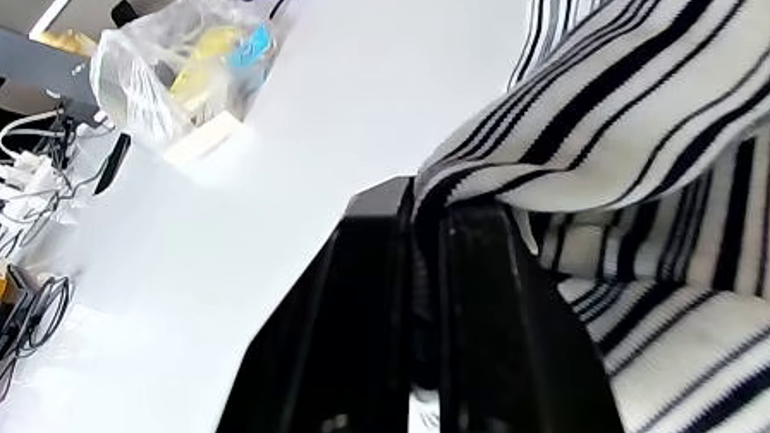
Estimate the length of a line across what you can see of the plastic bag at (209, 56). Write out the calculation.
Real span: about 18.9 cm
Opposite edges: (101, 109), (270, 28)
Span in the image = sqrt((270 - 101)^2 + (109 - 28)^2) = 187 px
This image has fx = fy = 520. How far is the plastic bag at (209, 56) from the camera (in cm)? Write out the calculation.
Distance from the camera = focal length * real span / span in the image = 520 * 18.9 / 187 = 52.6 cm
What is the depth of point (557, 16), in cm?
24.3
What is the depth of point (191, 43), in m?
0.579
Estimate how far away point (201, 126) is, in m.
0.499
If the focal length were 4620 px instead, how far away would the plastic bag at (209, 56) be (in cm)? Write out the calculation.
Distance from the camera = focal length * real span / span in the image = 4620 * 18.9 / 187 = 466.9 cm
